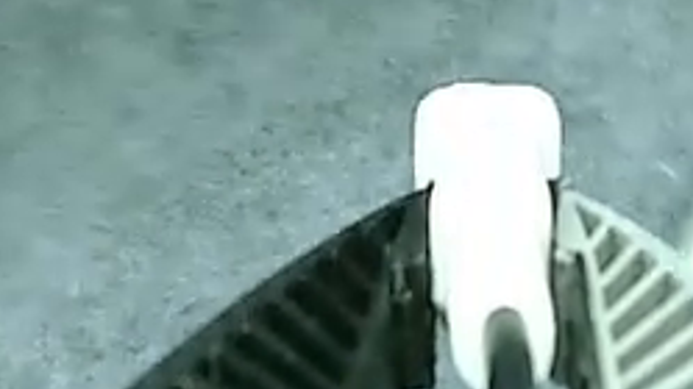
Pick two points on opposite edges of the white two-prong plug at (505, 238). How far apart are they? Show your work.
Actual size ≈ 1.2 cm
Opposite edges: (429, 238), (552, 238)
Size in the image = 552 − 429 = 123 px
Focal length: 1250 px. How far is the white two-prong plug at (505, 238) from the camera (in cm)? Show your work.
Depth = focal length × actual size ÷ size in the image = 1250 × 1.2 ÷ 123 = 12.2 cm
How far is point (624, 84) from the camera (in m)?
0.254
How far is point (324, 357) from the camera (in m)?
0.105
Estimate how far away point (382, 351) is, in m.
0.110
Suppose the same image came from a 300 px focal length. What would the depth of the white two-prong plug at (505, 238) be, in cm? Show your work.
Depth = focal length × actual size ÷ size in the image = 300 × 1.2 ÷ 123 = 2.9 cm
